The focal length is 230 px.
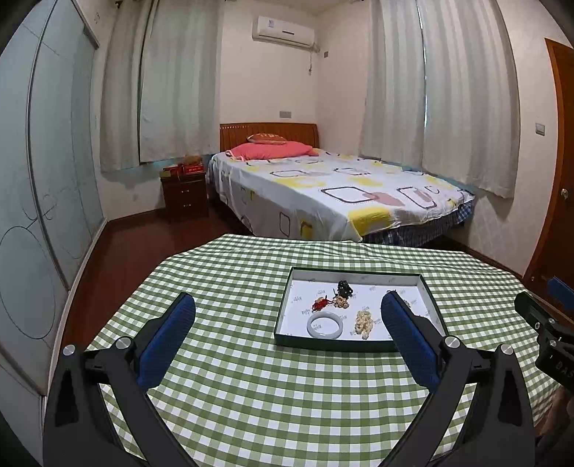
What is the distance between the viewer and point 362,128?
2.169m

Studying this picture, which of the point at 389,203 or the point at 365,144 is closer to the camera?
the point at 389,203

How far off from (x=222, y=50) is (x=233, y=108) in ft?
2.574

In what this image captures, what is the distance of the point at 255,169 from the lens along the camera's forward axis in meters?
1.616

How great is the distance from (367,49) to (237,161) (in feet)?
6.372

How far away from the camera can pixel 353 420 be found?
0.756ft

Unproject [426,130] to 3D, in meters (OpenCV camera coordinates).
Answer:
(1.214, -0.893, 1.552)

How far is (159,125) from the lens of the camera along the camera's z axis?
6.102 feet

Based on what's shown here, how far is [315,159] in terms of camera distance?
2.132 m

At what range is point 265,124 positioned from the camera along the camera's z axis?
253.2 cm

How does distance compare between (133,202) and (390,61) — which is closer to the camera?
(390,61)

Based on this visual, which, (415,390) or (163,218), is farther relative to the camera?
(163,218)

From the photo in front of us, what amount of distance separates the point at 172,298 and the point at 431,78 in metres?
2.265

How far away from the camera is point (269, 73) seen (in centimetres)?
232.1

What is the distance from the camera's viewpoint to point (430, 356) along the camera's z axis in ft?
0.200

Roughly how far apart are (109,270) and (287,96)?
276.0cm

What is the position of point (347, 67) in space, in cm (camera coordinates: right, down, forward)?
(72.2, -199.2, 211.1)

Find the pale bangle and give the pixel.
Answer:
(324, 325)
